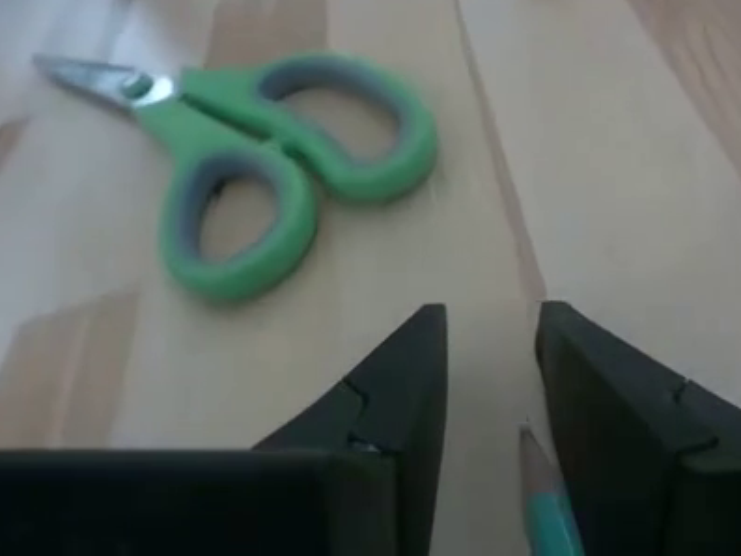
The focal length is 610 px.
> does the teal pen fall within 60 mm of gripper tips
Yes.
